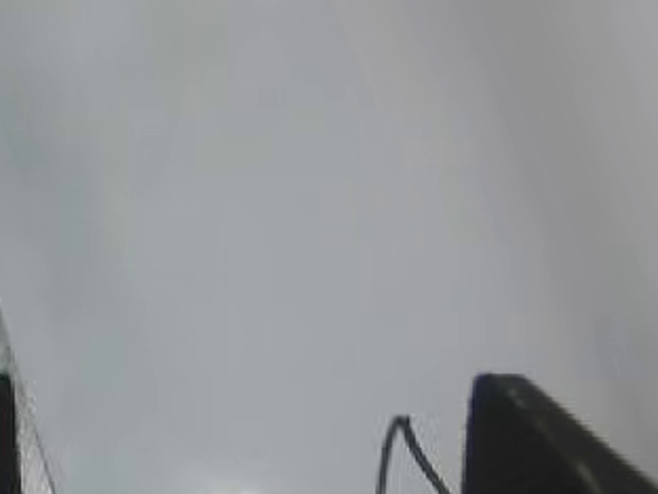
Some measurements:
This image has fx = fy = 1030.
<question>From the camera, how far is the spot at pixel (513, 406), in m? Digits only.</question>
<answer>0.11</answer>
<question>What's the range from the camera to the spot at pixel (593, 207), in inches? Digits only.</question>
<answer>18</answer>
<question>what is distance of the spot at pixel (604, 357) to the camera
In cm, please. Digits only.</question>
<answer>44</answer>
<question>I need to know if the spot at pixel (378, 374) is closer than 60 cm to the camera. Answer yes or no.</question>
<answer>Yes.</answer>
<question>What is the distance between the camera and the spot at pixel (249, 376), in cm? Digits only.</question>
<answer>40</answer>
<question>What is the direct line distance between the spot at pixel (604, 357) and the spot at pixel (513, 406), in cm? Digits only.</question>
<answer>34</answer>
